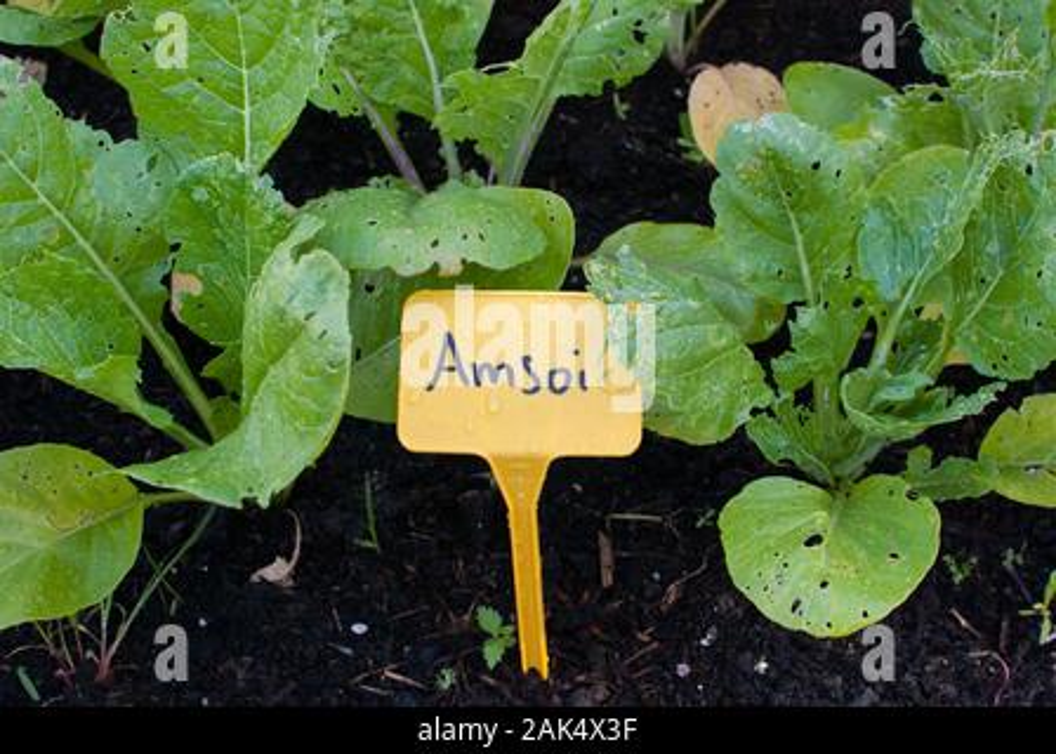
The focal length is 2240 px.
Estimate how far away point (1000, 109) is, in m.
0.599
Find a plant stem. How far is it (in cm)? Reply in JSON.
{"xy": [149, 590], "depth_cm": 57.2}
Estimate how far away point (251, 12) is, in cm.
54.8
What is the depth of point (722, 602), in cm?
57.1
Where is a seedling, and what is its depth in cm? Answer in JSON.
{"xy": [368, 517], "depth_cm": 58.4}
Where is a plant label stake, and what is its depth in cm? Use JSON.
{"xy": [517, 404], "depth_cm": 52.1}
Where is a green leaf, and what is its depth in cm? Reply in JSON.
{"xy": [276, 382], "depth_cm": 49.9}
